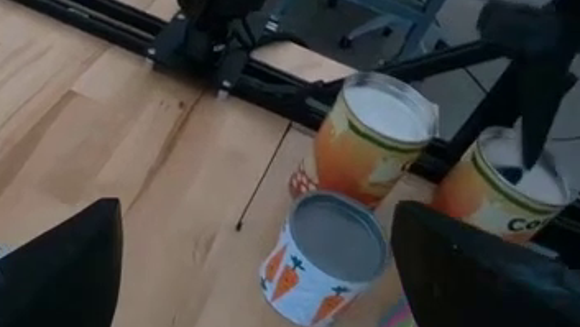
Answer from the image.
1. What's the distance to the surface at column 299, row 324 from the camera position?
1: 344 millimeters 2: 179 millimeters 3: 1279 millimeters 4: 664 millimeters
1: 344 millimeters
2. is the surface at column 150, row 214 more distant from the lens than the surface at column 53, row 43
1: Yes 2: No
2: No
3. Report the depth value at the surface at column 273, row 92.
1: 722 millimeters 2: 380 millimeters
1: 722 millimeters
4. What's the z-distance of the surface at column 465, row 196 from the camera?
1: 375 millimeters 2: 242 millimeters 3: 156 millimeters 4: 581 millimeters
1: 375 millimeters
5. How far does the surface at column 107, row 290 lie from the point of view of this shot?
1: 344 millimeters 2: 92 millimeters 3: 666 millimeters 4: 178 millimeters
2: 92 millimeters
6. Find the depth of the surface at column 230, row 293.
1: 340 millimeters 2: 517 millimeters
1: 340 millimeters
